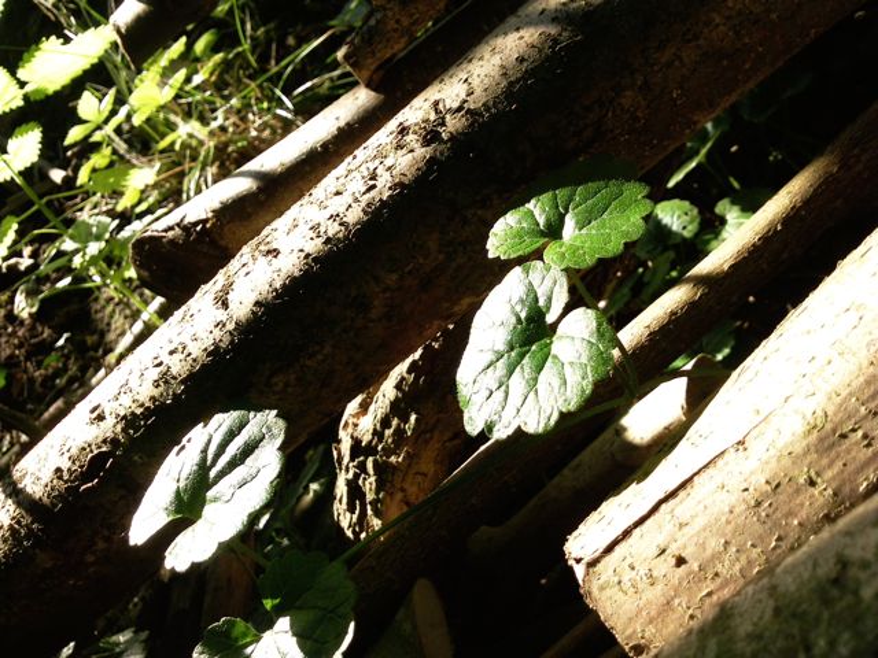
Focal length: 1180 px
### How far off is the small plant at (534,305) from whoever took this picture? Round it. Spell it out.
thirty-two centimetres

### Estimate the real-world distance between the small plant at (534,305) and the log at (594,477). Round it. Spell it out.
seven centimetres

